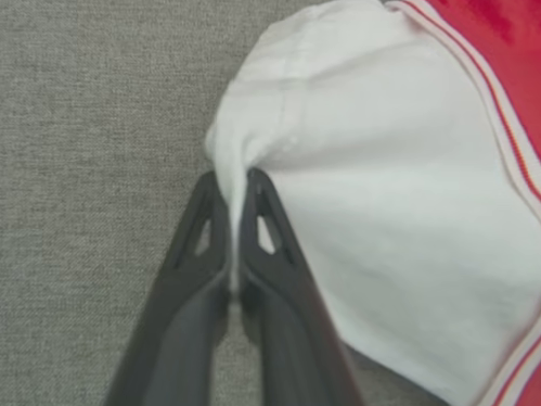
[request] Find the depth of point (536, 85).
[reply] ~223 mm
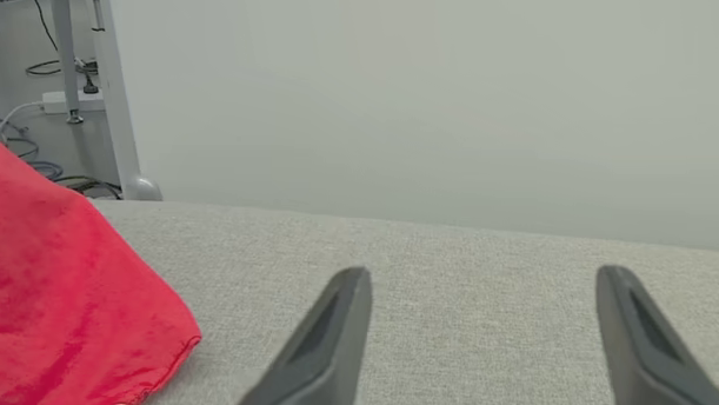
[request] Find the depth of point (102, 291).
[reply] ~301 mm
